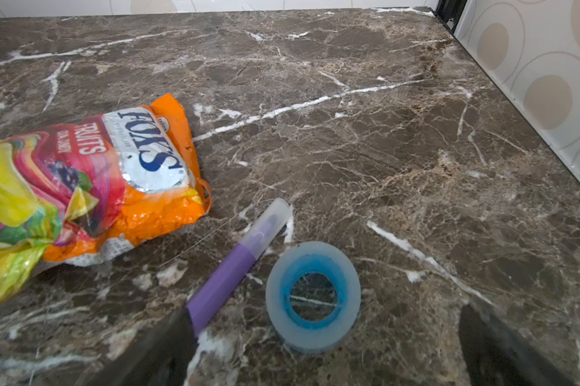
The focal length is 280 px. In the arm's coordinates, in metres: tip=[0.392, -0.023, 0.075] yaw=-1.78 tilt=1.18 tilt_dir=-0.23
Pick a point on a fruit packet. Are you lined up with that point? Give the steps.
Fruit packet: at (63, 182)
Spot straight below the gripper: (323, 346)
Gap right in the picture ~ -0.131 m
Gap up in the picture ~ 0.056 m
Picture right, in the arm's axes = (cos(yaw), sin(yaw)) = (cos(-1.78), sin(-1.78)) = (-0.208, -0.978)
Picture up, in the arm's axes = (-sin(yaw), cos(yaw)) = (0.978, -0.208)
Move = gap right * picture right + gap up * picture up = -0.131 * (-0.208, -0.978) + 0.056 * (0.978, -0.208) = (0.082, 0.116) m
Goal = tip + move = (0.392, -0.023) + (0.082, 0.116) = (0.474, 0.093) m
Length of the move = sqrt(0.082**2 + 0.116**2) = 0.142 m
Lined up (within 0.02 m)? 0.142 >= 0.02, so no
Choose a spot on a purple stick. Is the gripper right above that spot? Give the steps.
Purple stick: at (229, 276)
Spot straight below the gripper: (323, 346)
Gap right in the picture ~ -0.053 m
Gap up in the picture ~ 0.031 m
Picture right, in the arm's axes = (cos(yaw), sin(yaw)) = (cos(-1.78), sin(-1.78)) = (-0.208, -0.978)
Picture up, in the arm's axes = (-sin(yaw), cos(yaw)) = (0.978, -0.208)
Move = gap right * picture right + gap up * picture up = -0.053 * (-0.208, -0.978) + 0.031 * (0.978, -0.208) = (0.041, 0.045) m
Goal = tip + move = (0.392, -0.023) + (0.041, 0.045) = (0.433, 0.022) m
Length of the move = sqrt(0.041**2 + 0.045**2) = 0.061 m
Lined up (within 0.02 m)? 0.061 >= 0.02, so no
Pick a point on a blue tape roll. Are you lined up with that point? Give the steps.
Blue tape roll: at (313, 296)
Spot straight below the gripper: (323, 346)
Gap right in the picture ~ -0.005 m
Gap up in the picture ~ 0.025 m
Picture right, in the arm's axes = (cos(yaw), sin(yaw)) = (cos(-1.78), sin(-1.78)) = (-0.208, -0.978)
Picture up, in the arm's axes = (-sin(yaw), cos(yaw)) = (0.978, -0.208)
Move = gap right * picture right + gap up * picture up = -0.005 * (-0.208, -0.978) + 0.025 * (0.978, -0.208) = (0.025, 0.000) m
Goal = tip + move = (0.392, -0.023) + (0.025, 0.000) = (0.417, -0.023) m
Length of the move = sqrt(0.025**2 + 0.000**2) = 0.025 m
Lined up (within 0.02 m)? 0.025 >= 0.02, so no
